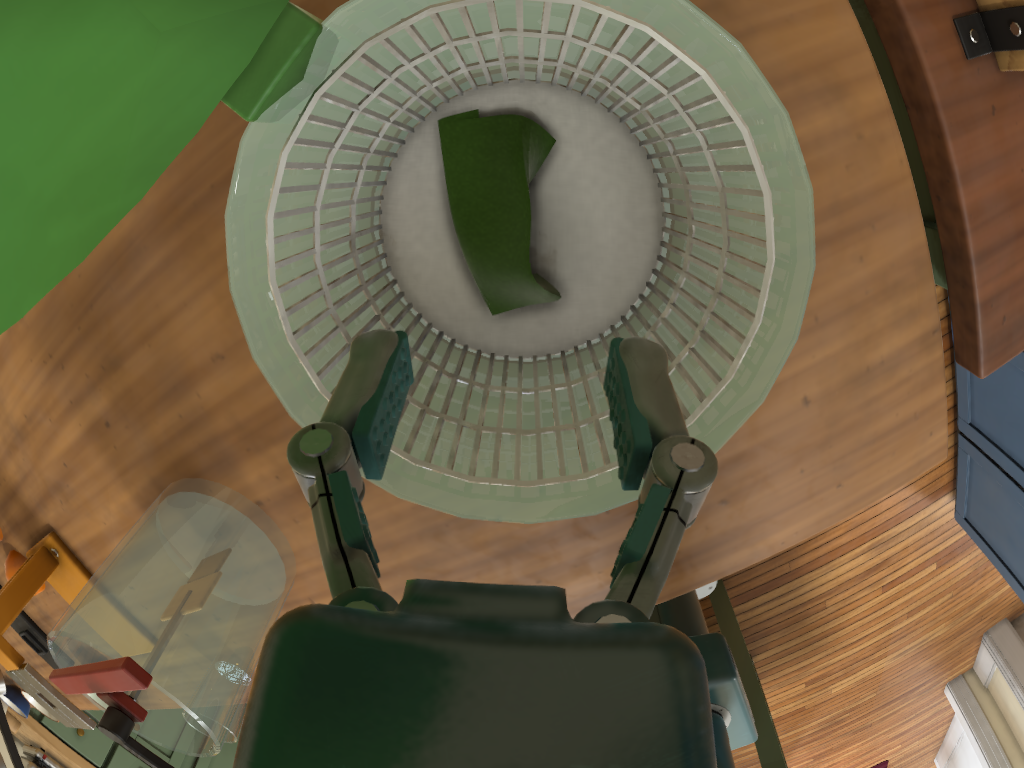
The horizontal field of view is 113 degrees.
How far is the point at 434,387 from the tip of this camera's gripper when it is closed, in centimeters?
13.0

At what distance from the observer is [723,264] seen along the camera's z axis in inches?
7.80

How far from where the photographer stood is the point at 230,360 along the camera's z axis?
1.025 feet

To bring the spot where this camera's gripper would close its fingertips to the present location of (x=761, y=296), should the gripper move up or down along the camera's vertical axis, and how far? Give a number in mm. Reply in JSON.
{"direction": "up", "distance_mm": 30}

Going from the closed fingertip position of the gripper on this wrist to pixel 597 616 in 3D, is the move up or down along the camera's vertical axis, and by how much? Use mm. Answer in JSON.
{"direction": "down", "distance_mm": 35}

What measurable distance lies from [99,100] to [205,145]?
8.38 inches

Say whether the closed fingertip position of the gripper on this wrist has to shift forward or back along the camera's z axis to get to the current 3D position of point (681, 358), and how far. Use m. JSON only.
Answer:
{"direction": "forward", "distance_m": 0.096}

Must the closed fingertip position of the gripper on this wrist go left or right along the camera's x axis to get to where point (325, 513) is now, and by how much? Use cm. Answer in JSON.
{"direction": "left", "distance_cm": 3.0}

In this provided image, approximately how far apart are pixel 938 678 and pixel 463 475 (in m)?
3.627

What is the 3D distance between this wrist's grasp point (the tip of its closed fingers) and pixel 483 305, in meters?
0.164

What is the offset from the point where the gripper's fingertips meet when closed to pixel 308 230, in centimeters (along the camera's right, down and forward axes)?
(-8.1, -6.0, 7.2)

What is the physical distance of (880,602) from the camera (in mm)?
1662

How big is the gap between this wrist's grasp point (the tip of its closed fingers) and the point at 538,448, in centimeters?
10.9

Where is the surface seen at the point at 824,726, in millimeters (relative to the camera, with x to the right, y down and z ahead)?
(1783, 1954, 2139)

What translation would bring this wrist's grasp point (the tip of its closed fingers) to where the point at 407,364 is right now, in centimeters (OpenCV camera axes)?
(-2.4, -0.3, 0.2)

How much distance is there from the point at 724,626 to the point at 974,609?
1.825 m

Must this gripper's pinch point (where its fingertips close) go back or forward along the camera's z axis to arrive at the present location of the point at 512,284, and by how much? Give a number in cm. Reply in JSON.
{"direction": "forward", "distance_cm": 13.1}

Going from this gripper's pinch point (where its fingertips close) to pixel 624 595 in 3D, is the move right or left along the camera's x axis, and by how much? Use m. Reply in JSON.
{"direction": "right", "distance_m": 0.019}

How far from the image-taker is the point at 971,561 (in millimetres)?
1590

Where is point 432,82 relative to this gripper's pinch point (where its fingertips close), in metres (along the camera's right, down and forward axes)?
(-0.034, -0.131, 0.080)
